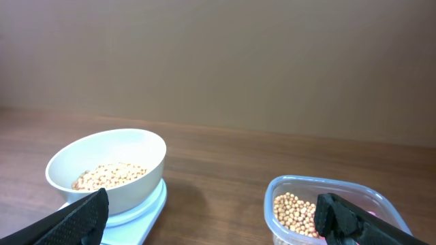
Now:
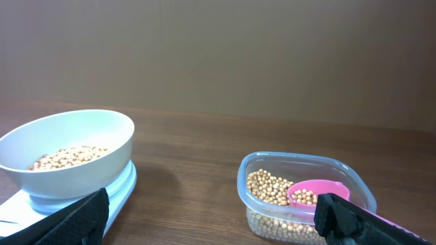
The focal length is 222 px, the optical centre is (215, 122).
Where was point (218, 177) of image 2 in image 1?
[244, 196]
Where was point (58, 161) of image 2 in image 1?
[99, 178]
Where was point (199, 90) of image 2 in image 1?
[226, 105]
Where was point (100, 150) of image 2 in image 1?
[134, 167]
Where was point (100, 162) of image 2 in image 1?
[135, 184]
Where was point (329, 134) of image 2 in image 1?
[361, 152]
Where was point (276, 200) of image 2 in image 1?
[303, 226]
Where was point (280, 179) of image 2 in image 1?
[307, 203]
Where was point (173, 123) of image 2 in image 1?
[200, 138]
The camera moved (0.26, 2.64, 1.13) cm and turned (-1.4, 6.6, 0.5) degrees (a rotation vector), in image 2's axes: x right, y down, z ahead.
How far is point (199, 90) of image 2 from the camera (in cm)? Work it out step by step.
In image 1: (226, 105)
Lens distortion: small
With the camera's turn undone = (226, 105) rotated by (1.4, -6.6, -0.5) degrees = (200, 100)
Shift in y = 100 - 90 = 10 px
Pixels from centre = 100 - 122 = -22 px
Depth = (focal length * move down - pixels from centre * move ahead) / shift = (222 * 2.64 - (-22) * 1.13) / 10 = (586.08 - (-24.86)) / 10 = 610.94 / 10 = 61.1 cm
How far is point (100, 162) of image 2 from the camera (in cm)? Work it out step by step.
In image 1: (135, 184)
Lens distortion: small
With the camera's turn undone = (135, 184) rotated by (1.4, -6.6, -0.5) degrees = (106, 182)
Shift in y = 182 - 162 = 20 px
Pixels from centre = 182 - 122 = 60 px
Depth = (focal length * move down - pixels from centre * move ahead) / shift = (222 * 2.64 - 60 * 1.13) / 20 = (586.08 - 67.8) / 20 = 518.28 / 20 = 25.9 cm
